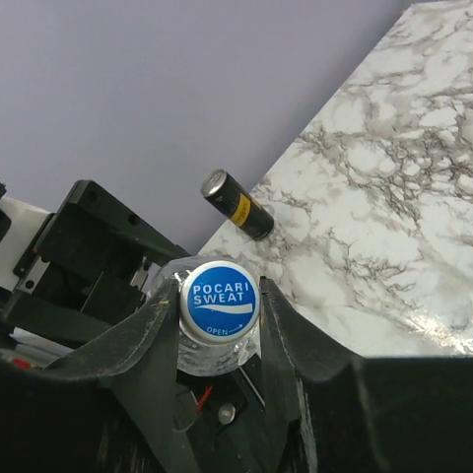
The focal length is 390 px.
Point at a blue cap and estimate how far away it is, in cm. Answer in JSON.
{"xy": [220, 303], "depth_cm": 11.7}
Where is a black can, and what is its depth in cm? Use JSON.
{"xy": [222, 191], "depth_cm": 61.5}
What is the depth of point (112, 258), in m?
0.287
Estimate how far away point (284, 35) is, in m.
0.742
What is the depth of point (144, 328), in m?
0.095
